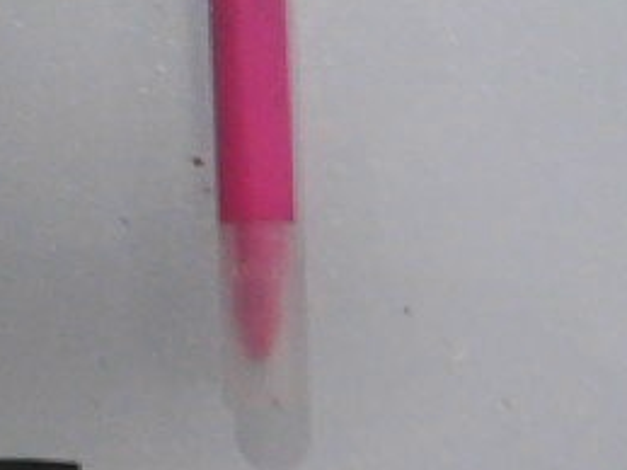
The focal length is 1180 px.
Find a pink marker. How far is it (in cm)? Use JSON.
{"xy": [260, 253], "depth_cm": 24.1}
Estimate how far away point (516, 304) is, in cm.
24.1
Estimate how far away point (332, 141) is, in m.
0.24
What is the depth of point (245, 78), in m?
0.24
